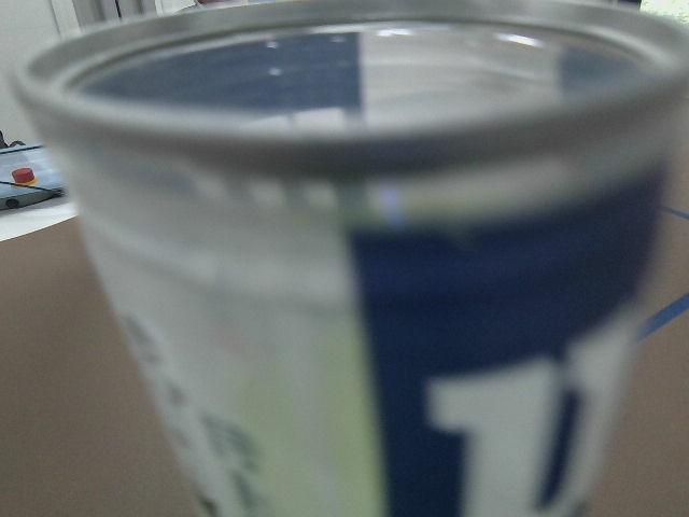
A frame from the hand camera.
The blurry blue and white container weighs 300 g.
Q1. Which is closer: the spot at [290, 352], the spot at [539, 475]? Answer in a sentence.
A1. Of the spot at [290, 352] and the spot at [539, 475], the one in front from the camera's view is the spot at [290, 352].

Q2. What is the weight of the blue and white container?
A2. The blue and white container weighs 300 g.

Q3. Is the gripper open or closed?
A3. The gripper can't be seen in this photo, so there is no way to tell.

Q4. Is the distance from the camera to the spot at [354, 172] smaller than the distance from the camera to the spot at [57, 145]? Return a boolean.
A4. true

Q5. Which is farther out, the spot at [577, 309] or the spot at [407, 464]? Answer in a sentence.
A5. Given the spot at [577, 309] and the spot at [407, 464], the farther one from the lens is the spot at [577, 309].

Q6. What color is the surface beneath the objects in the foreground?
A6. Brown

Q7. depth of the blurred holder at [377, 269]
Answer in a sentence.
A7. In this image, the depth of the blurred holder at [377, 269] is roughly 0.145m.

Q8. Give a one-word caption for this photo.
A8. Can

